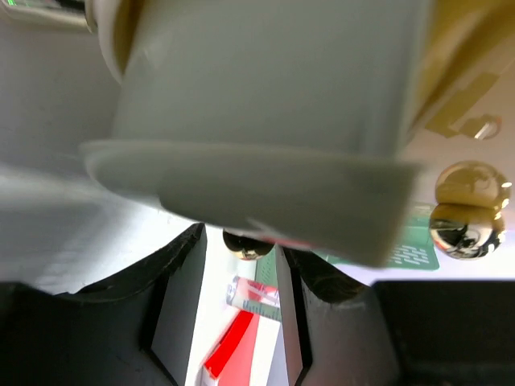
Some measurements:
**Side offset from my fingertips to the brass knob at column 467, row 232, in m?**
Right 0.080 m.

